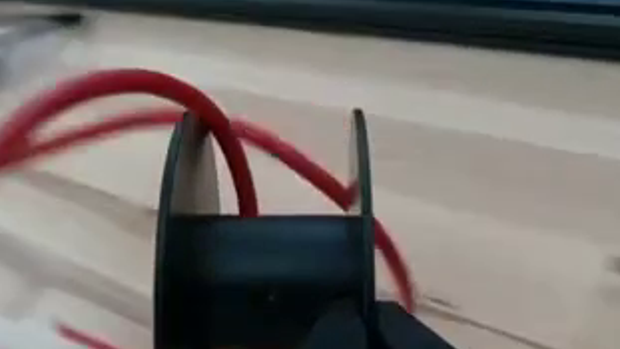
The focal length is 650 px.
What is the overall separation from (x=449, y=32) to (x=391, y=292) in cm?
15.0

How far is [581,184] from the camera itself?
0.262 meters

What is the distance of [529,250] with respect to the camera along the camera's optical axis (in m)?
0.252

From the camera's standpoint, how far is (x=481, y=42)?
0.332m

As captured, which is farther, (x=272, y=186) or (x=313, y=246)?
(x=272, y=186)

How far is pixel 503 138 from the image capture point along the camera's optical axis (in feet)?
0.956

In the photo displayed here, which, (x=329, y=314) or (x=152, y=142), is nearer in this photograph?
(x=329, y=314)

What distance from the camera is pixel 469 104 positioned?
12.28 inches

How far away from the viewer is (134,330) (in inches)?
11.83

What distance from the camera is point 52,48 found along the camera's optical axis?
50.4 cm

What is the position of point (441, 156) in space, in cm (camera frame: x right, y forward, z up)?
(6.1, 29.8, 0.8)

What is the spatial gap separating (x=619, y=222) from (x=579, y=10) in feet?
0.356

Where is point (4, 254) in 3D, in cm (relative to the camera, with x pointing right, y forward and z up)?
(-17.7, 37.1, -4.7)

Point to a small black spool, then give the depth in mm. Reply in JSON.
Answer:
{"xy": [266, 288], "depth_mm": 111}

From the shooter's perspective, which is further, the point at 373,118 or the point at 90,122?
the point at 90,122

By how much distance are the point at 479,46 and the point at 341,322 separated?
0.879ft

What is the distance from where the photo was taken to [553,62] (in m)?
0.308

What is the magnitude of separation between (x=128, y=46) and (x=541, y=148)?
30.5cm
